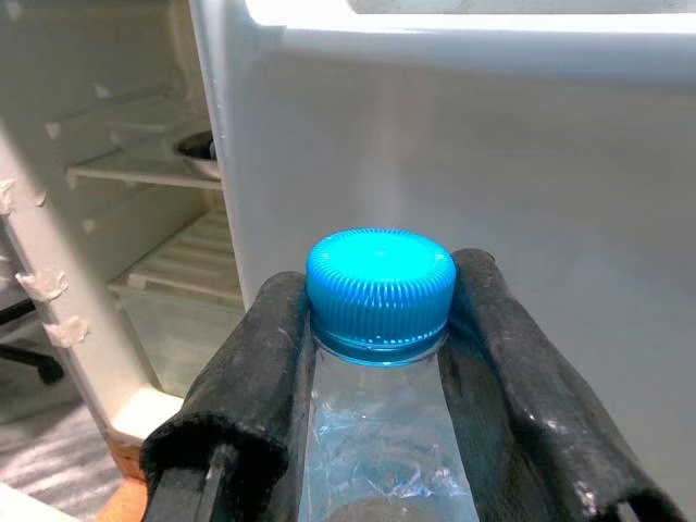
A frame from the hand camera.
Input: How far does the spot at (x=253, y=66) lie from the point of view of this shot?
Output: 16.5 cm from the camera.
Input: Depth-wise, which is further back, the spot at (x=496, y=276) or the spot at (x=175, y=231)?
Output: The spot at (x=175, y=231) is the farther one.
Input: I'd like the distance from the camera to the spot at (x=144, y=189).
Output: That's 67.7 cm.
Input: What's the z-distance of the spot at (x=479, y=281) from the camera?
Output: Looks like 8.0 cm.
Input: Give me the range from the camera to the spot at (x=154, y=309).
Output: 63.1 cm, roughly.
